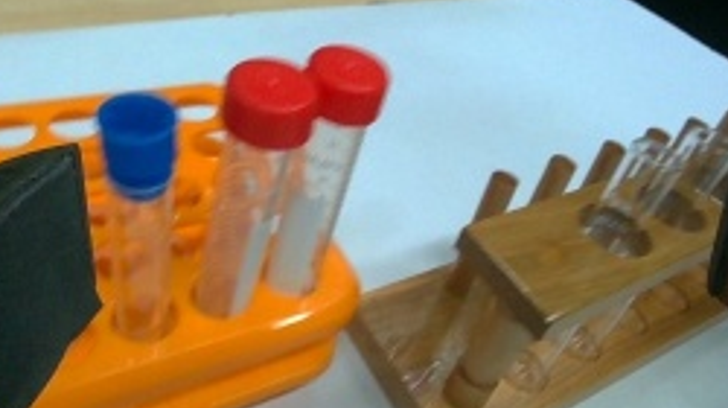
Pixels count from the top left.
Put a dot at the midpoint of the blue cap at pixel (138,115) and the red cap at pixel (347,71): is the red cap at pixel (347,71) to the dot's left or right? right
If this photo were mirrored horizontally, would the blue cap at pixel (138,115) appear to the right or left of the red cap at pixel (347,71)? right
